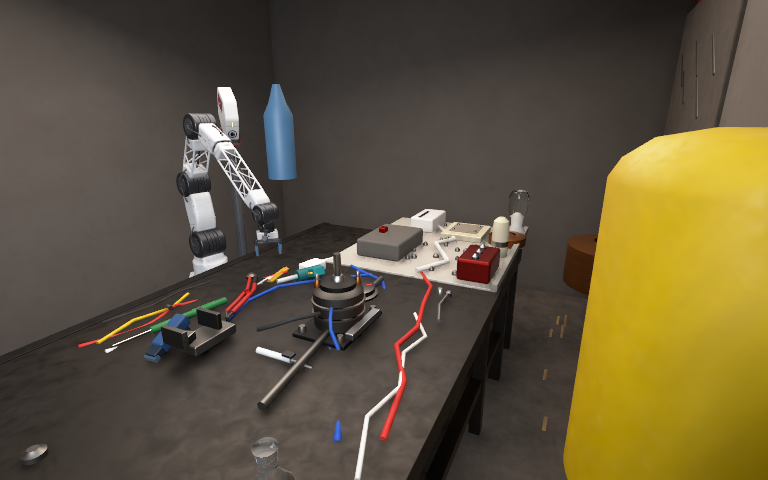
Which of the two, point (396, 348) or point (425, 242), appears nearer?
point (396, 348)

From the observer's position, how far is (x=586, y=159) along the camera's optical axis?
346.2cm

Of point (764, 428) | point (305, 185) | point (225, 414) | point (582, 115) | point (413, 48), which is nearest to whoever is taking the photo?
point (764, 428)

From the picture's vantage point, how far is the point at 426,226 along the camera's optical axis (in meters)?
2.730

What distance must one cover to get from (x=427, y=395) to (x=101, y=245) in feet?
9.866

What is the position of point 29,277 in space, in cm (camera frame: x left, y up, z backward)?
(234.7, -24.8, -272.9)

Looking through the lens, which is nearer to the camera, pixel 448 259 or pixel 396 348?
pixel 396 348

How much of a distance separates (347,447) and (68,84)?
313.5 centimetres

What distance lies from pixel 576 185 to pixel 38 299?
4.161 meters

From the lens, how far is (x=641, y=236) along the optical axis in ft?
2.315

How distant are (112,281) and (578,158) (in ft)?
12.848

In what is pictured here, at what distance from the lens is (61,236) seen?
2869 mm

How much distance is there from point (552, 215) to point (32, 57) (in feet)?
13.106

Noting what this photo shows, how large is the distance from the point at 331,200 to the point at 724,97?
3.617m

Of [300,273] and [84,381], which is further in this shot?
[300,273]

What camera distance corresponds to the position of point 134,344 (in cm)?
144.8

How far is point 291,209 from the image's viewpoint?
195.54 inches

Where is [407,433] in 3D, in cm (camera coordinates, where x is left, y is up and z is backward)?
(-6.0, -49.0, -104.4)

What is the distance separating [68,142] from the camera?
283.5cm

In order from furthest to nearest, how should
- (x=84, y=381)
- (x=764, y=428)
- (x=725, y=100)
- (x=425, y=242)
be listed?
(x=425, y=242) > (x=725, y=100) > (x=84, y=381) > (x=764, y=428)

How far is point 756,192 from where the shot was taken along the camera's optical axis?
0.579 meters

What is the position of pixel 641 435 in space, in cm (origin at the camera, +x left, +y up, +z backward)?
(-47.1, -35.7, -75.3)

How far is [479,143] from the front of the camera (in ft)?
12.486
